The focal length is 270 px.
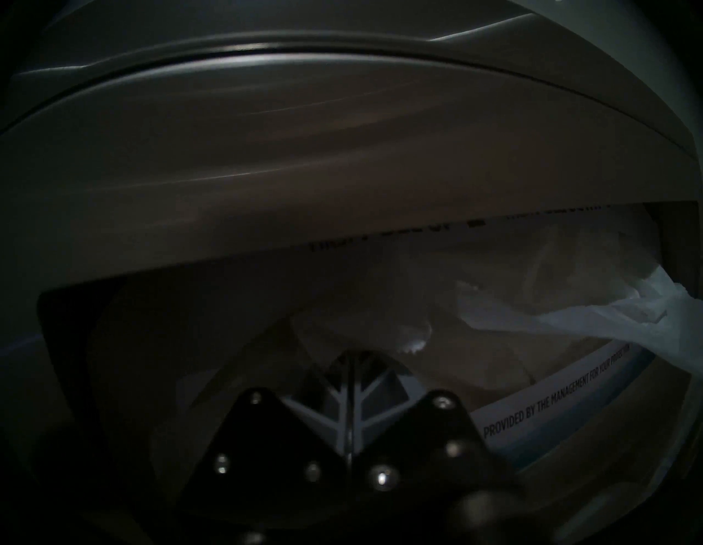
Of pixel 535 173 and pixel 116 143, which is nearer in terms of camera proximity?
pixel 116 143

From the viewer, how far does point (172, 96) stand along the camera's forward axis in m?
0.035

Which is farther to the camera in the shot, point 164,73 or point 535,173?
point 535,173

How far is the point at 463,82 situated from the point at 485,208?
26 millimetres

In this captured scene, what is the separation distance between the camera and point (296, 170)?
42mm

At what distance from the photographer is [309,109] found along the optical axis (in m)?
0.041

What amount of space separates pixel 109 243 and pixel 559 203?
9.2 centimetres

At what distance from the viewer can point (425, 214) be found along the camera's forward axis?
0.049 metres

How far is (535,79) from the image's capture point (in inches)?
2.14

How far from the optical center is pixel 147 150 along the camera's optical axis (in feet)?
0.116

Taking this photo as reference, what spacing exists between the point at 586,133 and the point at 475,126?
0.141 ft

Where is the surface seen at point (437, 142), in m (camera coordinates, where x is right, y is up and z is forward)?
(0.016, 0.025, 0.048)

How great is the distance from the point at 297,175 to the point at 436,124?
0.093ft

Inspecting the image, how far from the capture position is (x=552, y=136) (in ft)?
0.186

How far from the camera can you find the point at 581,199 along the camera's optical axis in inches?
2.42

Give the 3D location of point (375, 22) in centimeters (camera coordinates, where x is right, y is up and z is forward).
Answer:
(0.5, 4.7, 4.3)

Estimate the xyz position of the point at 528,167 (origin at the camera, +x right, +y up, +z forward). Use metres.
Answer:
(0.040, 0.024, 0.055)

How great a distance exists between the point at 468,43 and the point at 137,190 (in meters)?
0.070

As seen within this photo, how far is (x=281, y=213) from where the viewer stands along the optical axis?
4.2 cm
